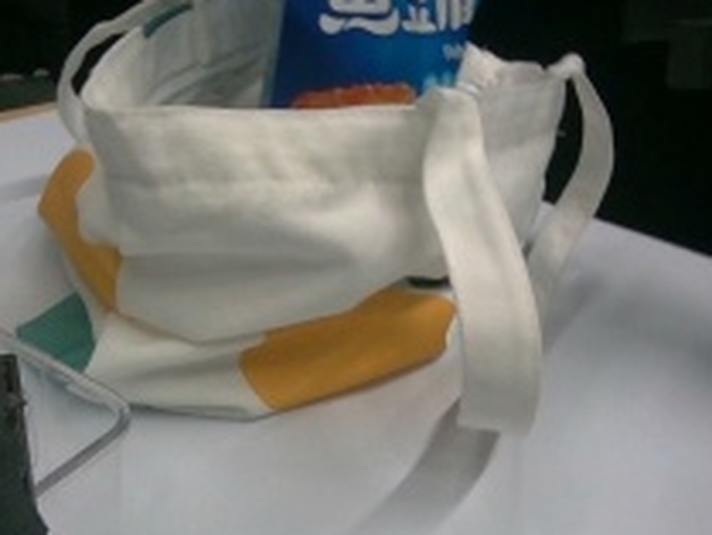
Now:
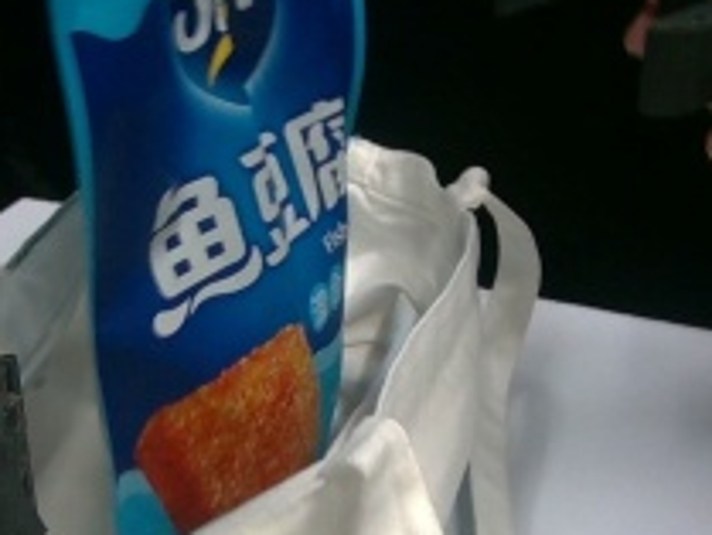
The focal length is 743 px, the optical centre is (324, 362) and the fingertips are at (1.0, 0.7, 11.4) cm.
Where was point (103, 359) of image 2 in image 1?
[284, 20]
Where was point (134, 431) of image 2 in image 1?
[288, 95]
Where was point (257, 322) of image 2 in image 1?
[385, 64]
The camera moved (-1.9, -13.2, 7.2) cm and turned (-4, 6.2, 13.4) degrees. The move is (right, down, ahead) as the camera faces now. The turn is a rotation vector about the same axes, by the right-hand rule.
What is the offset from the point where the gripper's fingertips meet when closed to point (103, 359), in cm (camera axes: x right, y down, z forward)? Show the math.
Match in image 1: (284, 20)
Lens distortion: small
Corrected for the turn = (284, 20) rotated by (4, -6.2, -13.4) degrees = (111, -22)
Disparity in y = -22 - 359 = -381 px
Pixels from centre = -22 - 362 = -384 px
Depth = (focal length * move down - pixels from centre * move ahead) / disparity = (743 * (-13.2) - (-384) * 7.2) / (-381) = (-9807.6 - (-2764.8)) / (-381) = -7042.8 / (-381) = 18.5 cm
Right of the camera = (x - centre x) * depth / focal length = (103 - 324) * 18.5 / 743 = -5.5 cm
Down from the camera = (y - centre y) * depth / focal length = (359 - 362) * 18.5 / 743 = -0.1 cm
Offset = (right, down, depth) - fingertips = (-5.5, -0.1, 18.5) - (1.0, 0.7, 11.4) = (-6.5, -0.8, 7.1) cm
Between the fingers? no
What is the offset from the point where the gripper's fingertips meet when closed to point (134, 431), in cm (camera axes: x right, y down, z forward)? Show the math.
Match in image 1: (288, 95)
Lens distortion: small
Corrected for the turn = (288, 95) rotated by (4, -6.2, -13.4) degrees = (135, 57)
Disparity in y = 57 - 431 = -374 px
Pixels from centre = 57 - 362 = -305 px
Depth = (focal length * move down - pixels from centre * move ahead) / disparity = (743 * (-13.2) - (-305) * 7.2) / (-374) = (-9807.6 - (-2196)) / (-374) = -7611.6 / (-374) = 20.4 cm
Right of the camera = (x - centre x) * depth / focal length = (134 - 324) * 20.4 / 743 = -5.2 cm
Down from the camera = (y - centre y) * depth / focal length = (431 - 362) * 20.4 / 743 = 1.9 cm
Offset = (right, down, depth) - fingertips = (-5.2, 1.9, 20.4) - (1.0, 0.7, 11.4) = (-6.2, 1.2, 9.0) cm
Between the fingers? no
